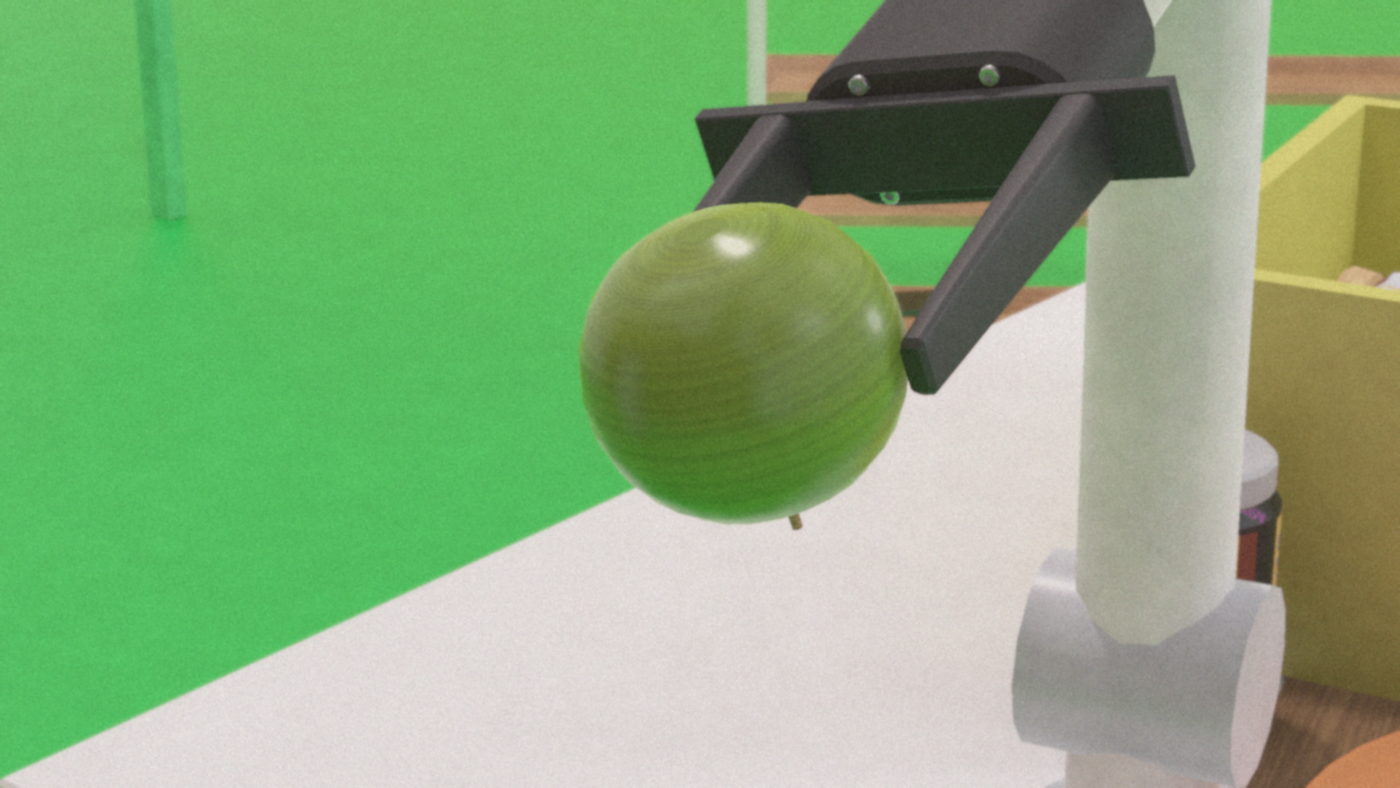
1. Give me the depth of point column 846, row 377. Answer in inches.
20.9 in.
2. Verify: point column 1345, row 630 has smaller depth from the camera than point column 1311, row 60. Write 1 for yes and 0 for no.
1
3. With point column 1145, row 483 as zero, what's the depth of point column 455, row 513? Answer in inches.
81.7 in.
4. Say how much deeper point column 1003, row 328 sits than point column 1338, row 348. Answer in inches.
18.5 in.
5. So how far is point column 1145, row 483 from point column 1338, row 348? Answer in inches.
9.3 in.
